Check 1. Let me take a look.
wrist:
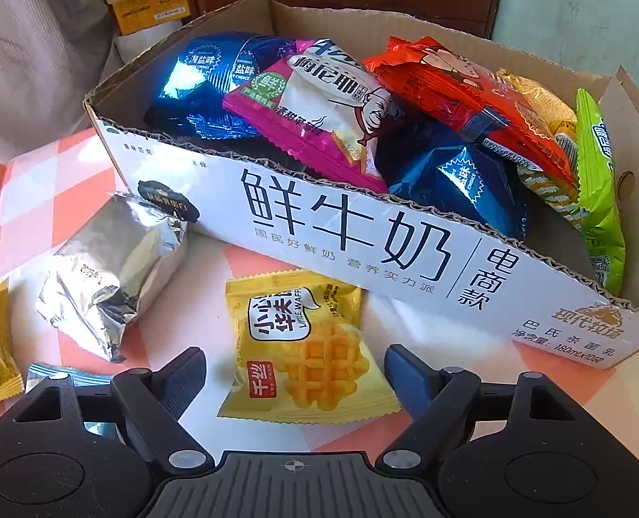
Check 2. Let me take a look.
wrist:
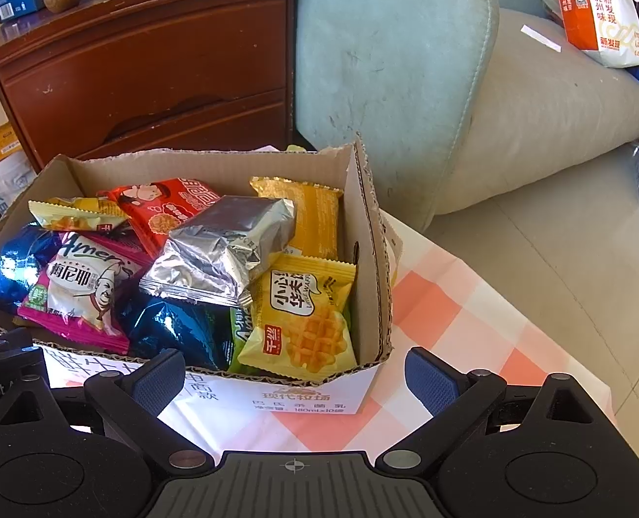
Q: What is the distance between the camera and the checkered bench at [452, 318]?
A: 27.6 centimetres
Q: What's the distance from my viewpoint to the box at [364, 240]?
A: 22.7 centimetres
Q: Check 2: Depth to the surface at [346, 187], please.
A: 30.9 centimetres
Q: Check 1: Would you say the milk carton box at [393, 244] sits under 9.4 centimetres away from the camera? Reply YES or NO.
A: NO
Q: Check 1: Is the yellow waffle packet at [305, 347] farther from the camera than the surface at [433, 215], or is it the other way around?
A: the yellow waffle packet at [305, 347]
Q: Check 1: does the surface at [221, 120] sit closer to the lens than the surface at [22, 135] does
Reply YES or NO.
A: YES
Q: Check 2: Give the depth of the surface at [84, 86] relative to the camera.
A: 38.0 centimetres
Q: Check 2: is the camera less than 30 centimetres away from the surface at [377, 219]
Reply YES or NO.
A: YES
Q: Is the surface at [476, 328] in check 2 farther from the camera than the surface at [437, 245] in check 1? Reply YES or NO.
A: YES
